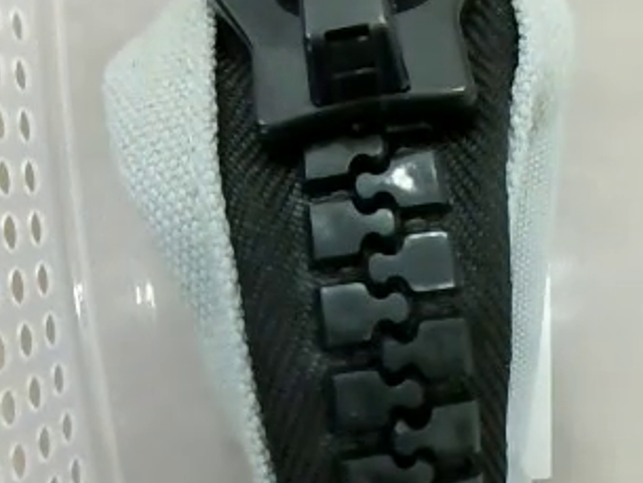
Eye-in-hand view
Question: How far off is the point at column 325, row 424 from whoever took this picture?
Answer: 7.6 cm

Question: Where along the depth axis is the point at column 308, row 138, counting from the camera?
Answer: 7.8 cm

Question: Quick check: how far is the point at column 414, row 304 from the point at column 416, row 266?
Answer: 0.4 cm

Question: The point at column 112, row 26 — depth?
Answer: 17.2 cm

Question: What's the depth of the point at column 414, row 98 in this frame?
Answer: 7.6 cm

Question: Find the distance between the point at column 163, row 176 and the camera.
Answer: 8.4 cm

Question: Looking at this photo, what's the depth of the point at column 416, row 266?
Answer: 7.5 cm

